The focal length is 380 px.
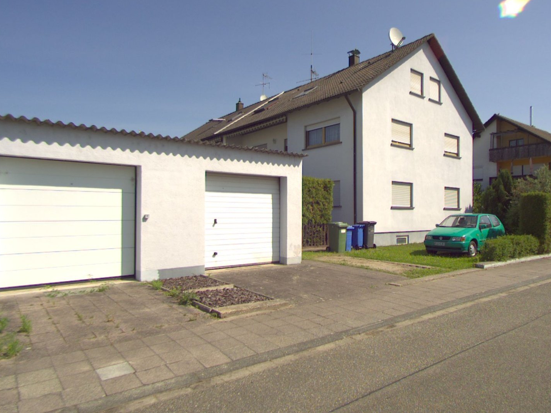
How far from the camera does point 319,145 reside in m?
18.2

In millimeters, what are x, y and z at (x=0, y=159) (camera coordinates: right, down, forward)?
(-4714, -775, 6785)

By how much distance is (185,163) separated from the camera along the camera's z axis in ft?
27.7

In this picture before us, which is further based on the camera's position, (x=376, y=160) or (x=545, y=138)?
(x=545, y=138)

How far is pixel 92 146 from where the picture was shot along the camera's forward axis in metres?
7.33

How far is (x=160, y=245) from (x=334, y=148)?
1123 centimetres

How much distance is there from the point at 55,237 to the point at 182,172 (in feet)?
8.77

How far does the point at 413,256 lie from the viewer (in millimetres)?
11591

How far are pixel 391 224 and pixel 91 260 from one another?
13.1 m

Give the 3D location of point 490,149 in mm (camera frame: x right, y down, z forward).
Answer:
(21992, -5625, 38229)

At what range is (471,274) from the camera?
8754 millimetres

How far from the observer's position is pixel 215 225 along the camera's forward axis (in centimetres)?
920

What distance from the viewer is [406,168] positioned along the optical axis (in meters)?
18.0

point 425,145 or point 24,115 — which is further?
point 425,145

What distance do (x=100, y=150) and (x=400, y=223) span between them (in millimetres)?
13900

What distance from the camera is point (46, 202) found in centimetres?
715

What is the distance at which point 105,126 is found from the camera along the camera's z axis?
7265 mm

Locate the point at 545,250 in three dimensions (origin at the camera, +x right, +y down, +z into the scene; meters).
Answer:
(9.24, 1.44, 12.70)

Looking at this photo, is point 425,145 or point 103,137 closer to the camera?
point 103,137

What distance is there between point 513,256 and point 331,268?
19.0 feet

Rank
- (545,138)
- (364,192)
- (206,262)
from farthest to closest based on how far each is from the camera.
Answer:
1. (545,138)
2. (364,192)
3. (206,262)

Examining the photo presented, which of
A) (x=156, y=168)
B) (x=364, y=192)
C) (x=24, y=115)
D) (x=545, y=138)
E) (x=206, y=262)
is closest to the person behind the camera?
(x=24, y=115)

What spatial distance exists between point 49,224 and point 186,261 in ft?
8.76
